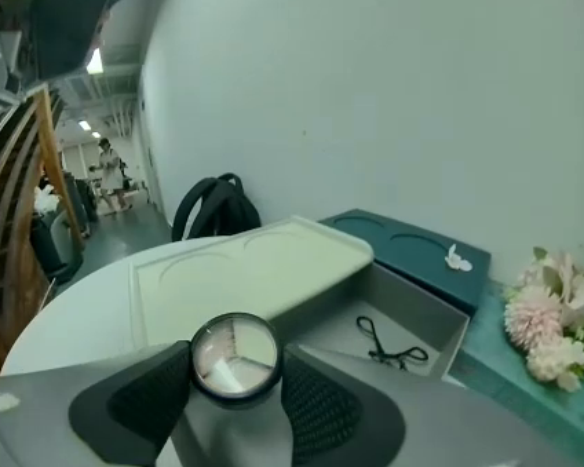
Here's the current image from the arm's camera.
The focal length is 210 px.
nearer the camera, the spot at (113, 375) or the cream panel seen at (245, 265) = The spot at (113, 375)
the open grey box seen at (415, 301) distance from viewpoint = 0.203 m
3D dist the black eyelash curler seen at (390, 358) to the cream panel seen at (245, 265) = 0.170 m
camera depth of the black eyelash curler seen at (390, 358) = 0.177 m
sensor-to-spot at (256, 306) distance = 0.159 m
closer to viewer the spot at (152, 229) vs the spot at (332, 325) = The spot at (332, 325)
